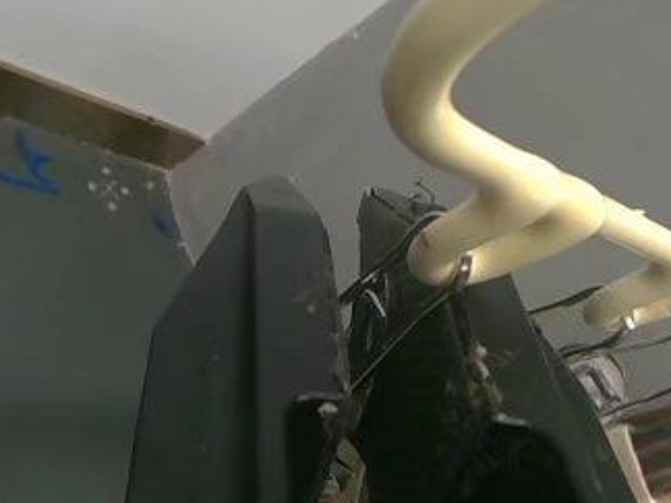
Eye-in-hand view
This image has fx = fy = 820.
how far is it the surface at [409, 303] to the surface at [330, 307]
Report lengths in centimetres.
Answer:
1.1
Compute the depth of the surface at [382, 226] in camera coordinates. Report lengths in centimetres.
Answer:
8.6
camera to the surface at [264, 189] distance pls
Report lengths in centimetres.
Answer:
8.5
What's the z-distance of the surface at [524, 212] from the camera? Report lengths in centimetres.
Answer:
7.4
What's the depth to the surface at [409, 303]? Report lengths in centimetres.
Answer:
7.9
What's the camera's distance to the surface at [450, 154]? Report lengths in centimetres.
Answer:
7.1
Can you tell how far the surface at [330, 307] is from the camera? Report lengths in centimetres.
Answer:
7.1
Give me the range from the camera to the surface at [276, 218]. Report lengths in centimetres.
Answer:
7.8
